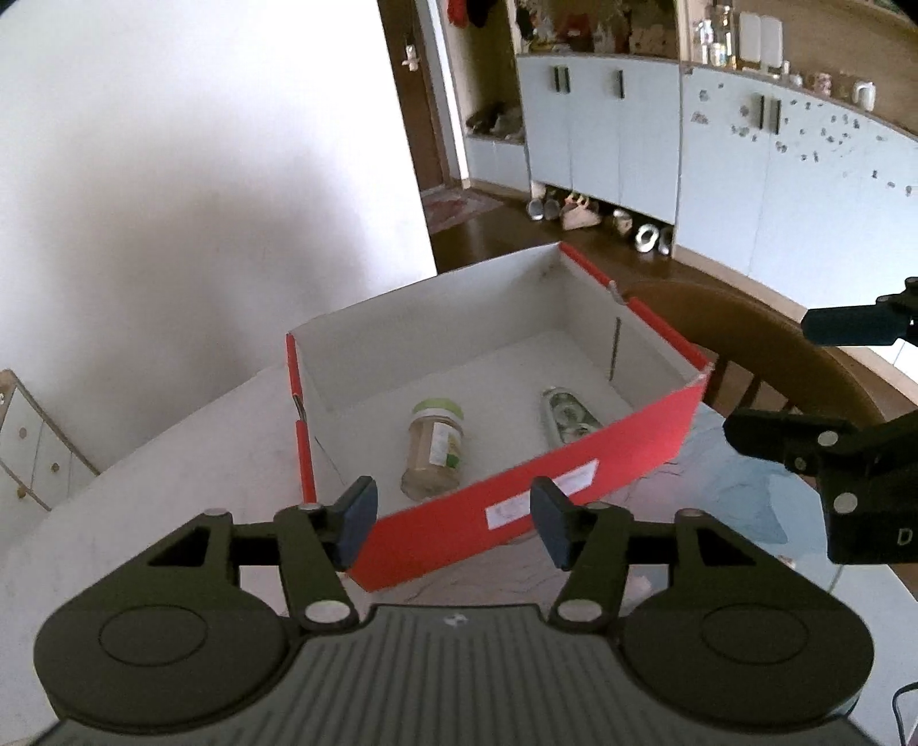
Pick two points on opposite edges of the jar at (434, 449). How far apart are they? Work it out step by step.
Physical size ~ 3.9 cm
Edges: (409, 448), (460, 451)
Size in pixels = sqrt((460 - 409)**2 + (451 - 448)**2) = 51 px
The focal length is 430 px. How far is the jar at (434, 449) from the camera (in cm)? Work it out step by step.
Depth = focal length * physical size / size in pixels = 430 * 3.9 / 51 = 32.9 cm
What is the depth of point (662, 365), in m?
0.29
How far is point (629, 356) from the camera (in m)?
0.34
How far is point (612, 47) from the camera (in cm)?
154.7
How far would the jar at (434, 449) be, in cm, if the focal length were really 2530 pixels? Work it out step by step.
Depth = focal length * physical size / size in pixels = 2530 * 3.9 / 51 = 193.5 cm
